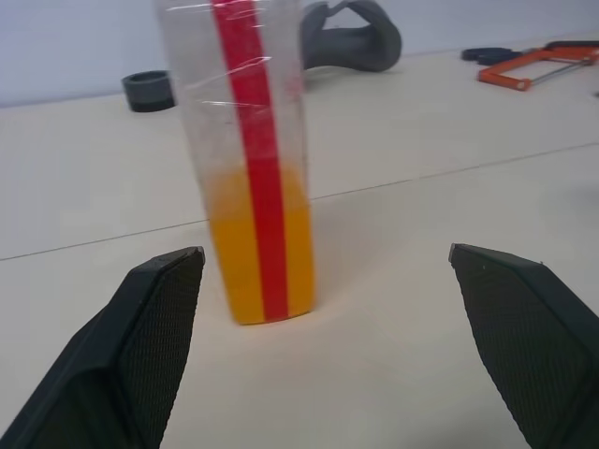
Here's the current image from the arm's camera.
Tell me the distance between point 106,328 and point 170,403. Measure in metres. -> Straight line: 0.024m.
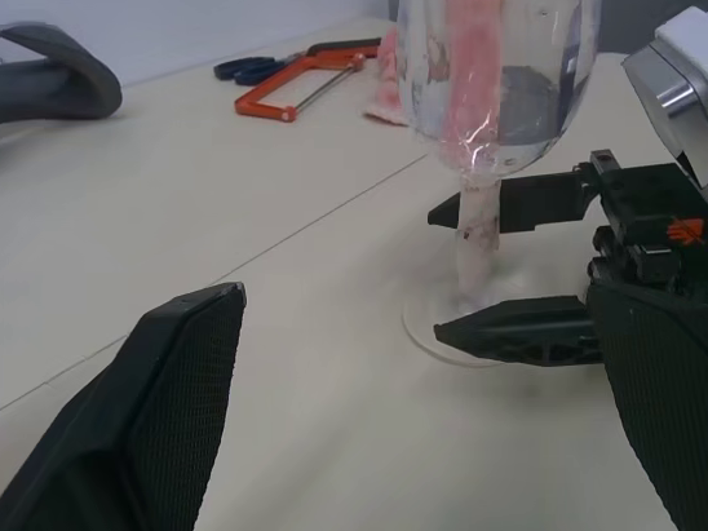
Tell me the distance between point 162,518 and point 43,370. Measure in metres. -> Straight line: 0.207m.
